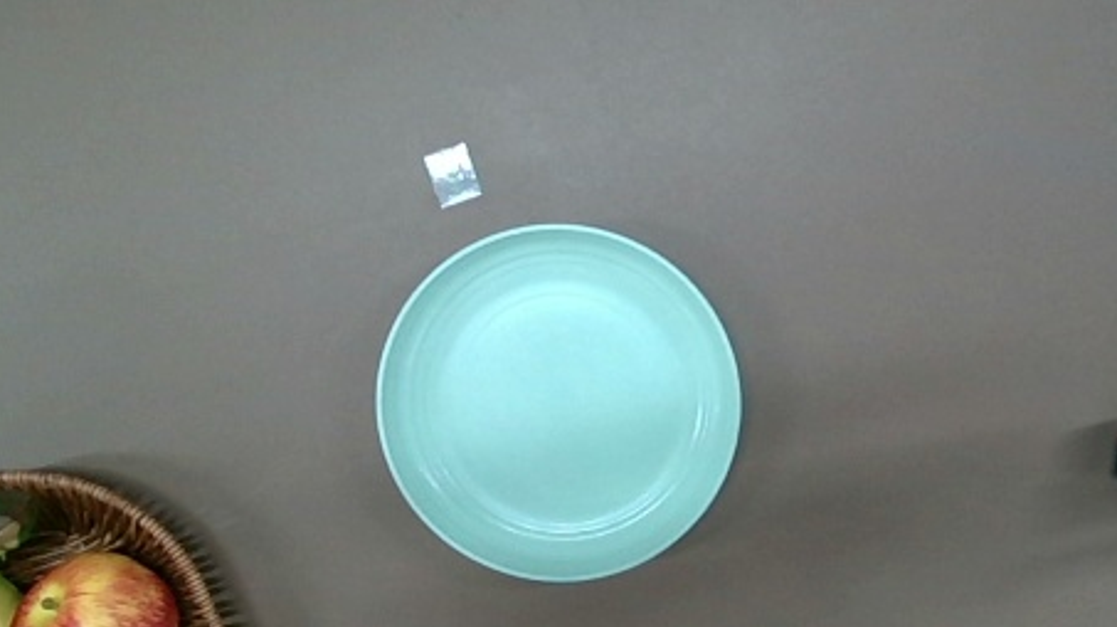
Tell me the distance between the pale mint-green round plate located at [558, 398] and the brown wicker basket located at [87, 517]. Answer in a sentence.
Going straight from the pale mint-green round plate located at [558, 398] to the brown wicker basket located at [87, 517] covers 267 mm.

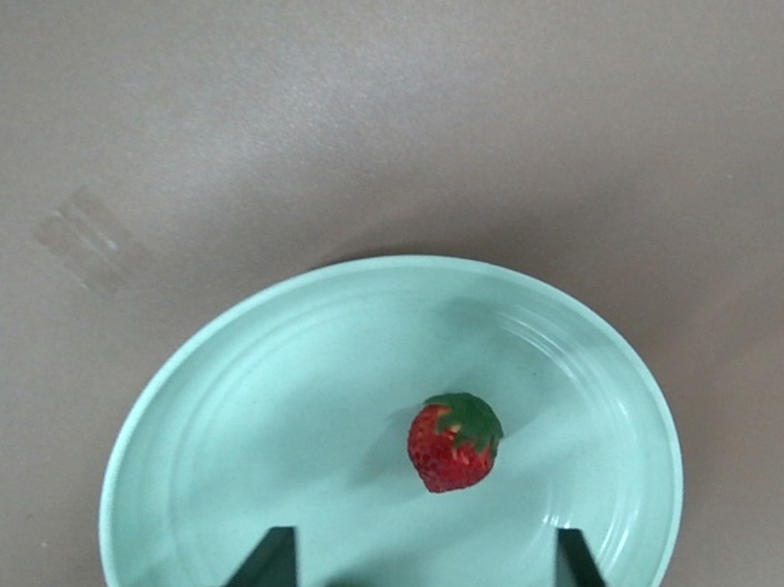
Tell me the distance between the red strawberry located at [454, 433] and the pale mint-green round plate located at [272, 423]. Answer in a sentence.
Going straight from the red strawberry located at [454, 433] to the pale mint-green round plate located at [272, 423] covers 66 mm.

